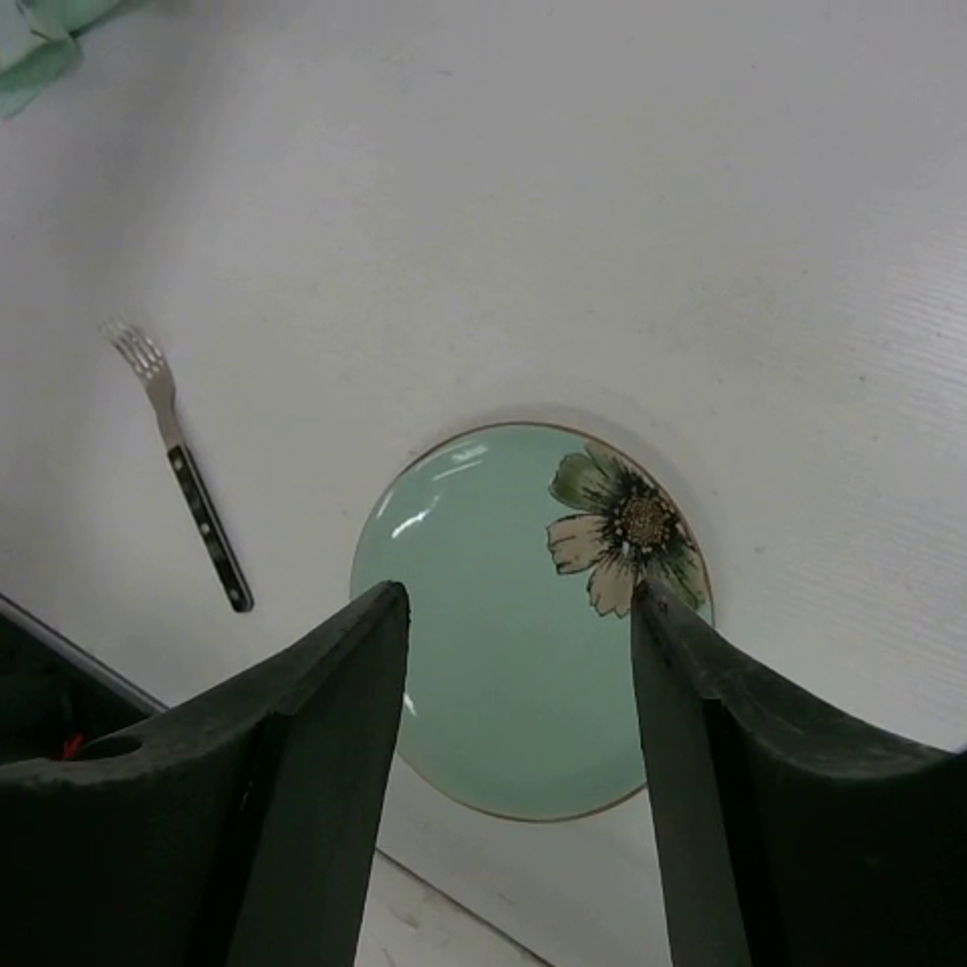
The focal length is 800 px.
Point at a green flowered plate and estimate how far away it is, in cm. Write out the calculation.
Pixel: (522, 532)
Edges: (447, 792), (592, 440)
Apparent size = √((592 - 447)² + (792 - 440)²) = 381 px
Real size ≈ 20.0 cm
Depth = focal length × real size / apparent size = 800 × 20.0 / 381 = 42.0 cm
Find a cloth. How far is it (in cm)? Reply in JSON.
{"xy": [11, 45], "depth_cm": 55.1}
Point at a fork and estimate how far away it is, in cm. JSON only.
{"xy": [150, 363], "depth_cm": 52.6}
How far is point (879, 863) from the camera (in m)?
0.046
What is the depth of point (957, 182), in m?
0.344
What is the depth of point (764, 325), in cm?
37.4
